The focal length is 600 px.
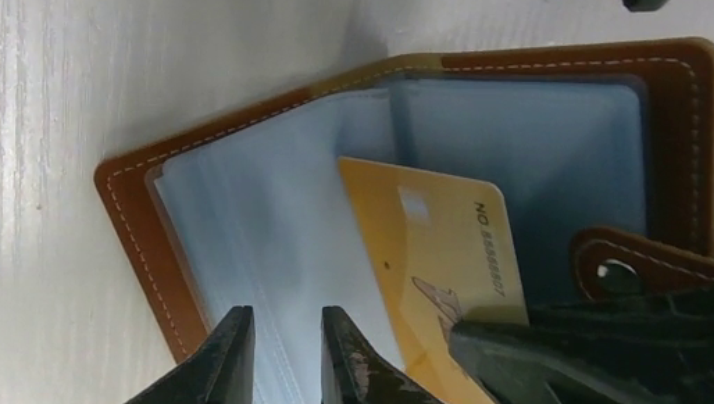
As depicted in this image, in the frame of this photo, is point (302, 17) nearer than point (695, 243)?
No

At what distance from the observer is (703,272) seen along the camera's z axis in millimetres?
115

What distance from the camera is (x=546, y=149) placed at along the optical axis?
13.0 cm

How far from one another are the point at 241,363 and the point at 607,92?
0.084 meters

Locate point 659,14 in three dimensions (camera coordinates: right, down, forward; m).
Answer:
(0.087, -0.054, 0.187)

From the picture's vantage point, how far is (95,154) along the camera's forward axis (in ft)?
0.459

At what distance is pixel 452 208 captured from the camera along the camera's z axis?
13.6 cm

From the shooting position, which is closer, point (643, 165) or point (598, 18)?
point (643, 165)

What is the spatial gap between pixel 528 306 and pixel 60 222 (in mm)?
113

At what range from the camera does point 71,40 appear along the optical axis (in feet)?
0.430

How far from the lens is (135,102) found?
140 mm

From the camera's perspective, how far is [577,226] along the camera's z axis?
13.2 centimetres

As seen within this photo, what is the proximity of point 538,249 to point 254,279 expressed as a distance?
0.234 ft

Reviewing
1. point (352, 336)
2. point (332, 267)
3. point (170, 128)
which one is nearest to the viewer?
point (352, 336)

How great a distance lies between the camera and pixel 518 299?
13.4 cm

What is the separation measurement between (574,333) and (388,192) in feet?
0.179

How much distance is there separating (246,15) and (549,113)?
0.237ft

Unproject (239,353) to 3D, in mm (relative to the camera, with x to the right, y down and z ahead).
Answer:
(-22, 28, 110)

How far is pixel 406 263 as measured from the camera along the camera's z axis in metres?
0.162

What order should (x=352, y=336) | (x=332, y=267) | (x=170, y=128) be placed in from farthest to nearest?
(x=332, y=267)
(x=170, y=128)
(x=352, y=336)

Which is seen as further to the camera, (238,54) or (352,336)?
(238,54)

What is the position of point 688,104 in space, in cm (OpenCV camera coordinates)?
(5.7, -1.7, 11.2)
